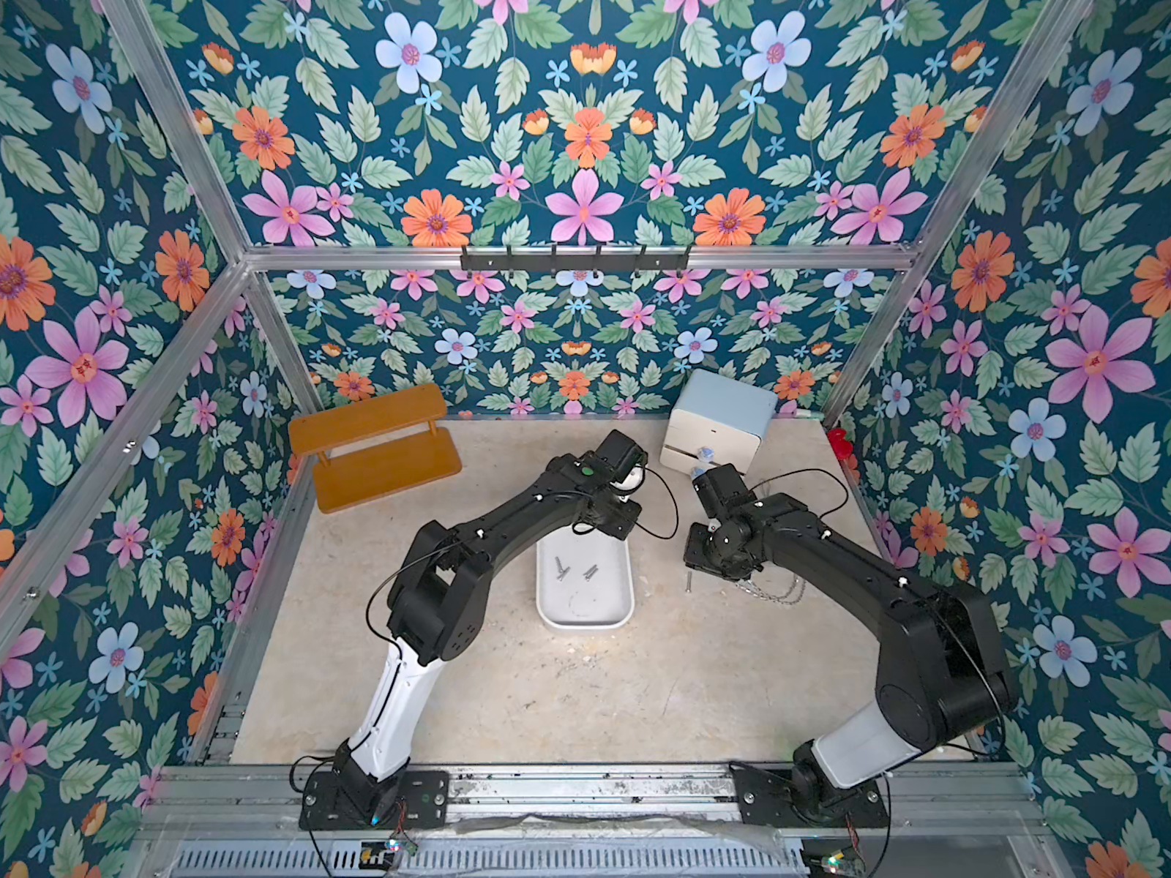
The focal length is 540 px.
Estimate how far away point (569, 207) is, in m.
0.894
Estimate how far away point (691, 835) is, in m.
0.722
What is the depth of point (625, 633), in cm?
90.5
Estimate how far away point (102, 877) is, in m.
0.676
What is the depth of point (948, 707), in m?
0.451
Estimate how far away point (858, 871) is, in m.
0.679
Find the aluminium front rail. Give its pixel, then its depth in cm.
(558, 823), 73.2 cm
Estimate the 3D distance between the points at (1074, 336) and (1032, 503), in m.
0.232
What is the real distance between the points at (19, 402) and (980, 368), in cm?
128.2
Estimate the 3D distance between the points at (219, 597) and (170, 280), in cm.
51.7
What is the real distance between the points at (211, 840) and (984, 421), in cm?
128.1
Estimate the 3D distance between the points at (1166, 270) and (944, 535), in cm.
47.6
